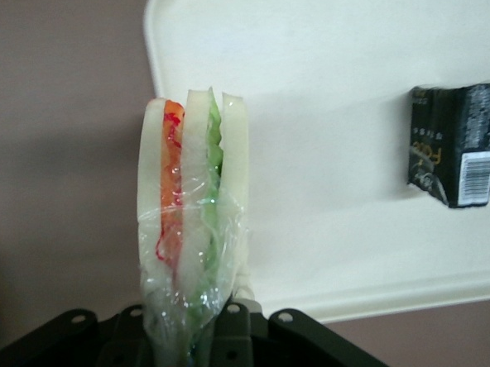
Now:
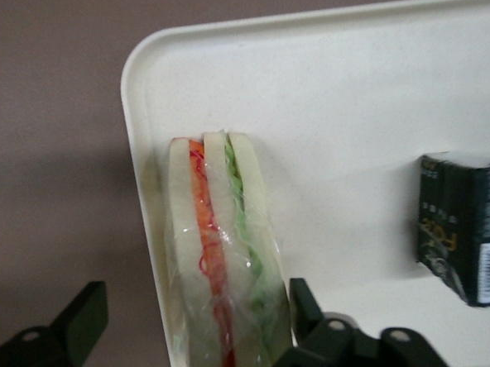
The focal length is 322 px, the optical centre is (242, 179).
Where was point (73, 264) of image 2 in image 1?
[103, 194]
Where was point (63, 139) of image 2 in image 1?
[90, 77]
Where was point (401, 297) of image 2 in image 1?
[392, 216]
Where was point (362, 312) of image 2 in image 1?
[359, 230]
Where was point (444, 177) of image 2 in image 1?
[432, 101]
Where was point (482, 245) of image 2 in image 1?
[463, 155]
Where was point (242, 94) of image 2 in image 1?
[254, 32]
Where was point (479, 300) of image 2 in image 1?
[459, 203]
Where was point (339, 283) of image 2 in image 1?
[340, 205]
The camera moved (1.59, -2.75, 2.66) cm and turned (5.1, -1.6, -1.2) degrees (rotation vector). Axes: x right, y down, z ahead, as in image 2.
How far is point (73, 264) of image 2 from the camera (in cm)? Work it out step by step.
Match in image 1: (103, 194)
Lens distortion: small
Without the rotation = (103, 194) rotated by (-5.1, 1.6, 1.2) degrees = (112, 220)
Shift in y = 220 - 264 = -44 px
Pixels from centre = 220 - 179 = 41 px
Depth = (focal length * move down - pixels from centre * move ahead) / shift = (322 * (-2.75) - 41 * 2.66) / (-44) = (-885.5 - 109.06) / (-44) = -994.56 / (-44) = 22.6 cm
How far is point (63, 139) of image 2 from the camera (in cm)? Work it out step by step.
Match in image 1: (90, 77)
Lens distortion: small
Without the rotation = (90, 77) rotated by (-5.1, 1.6, 1.2) degrees = (106, 106)
Shift in x = 106 - 63 = 43 px
Pixels from centre = 106 - 242 = -136 px
Depth = (focal length * move right - pixels from centre * move ahead) / shift = (322 * 1.59 - (-136) * 2.66) / 43 = (511.98 - (-361.76)) / 43 = 873.74 / 43 = 20.3 cm
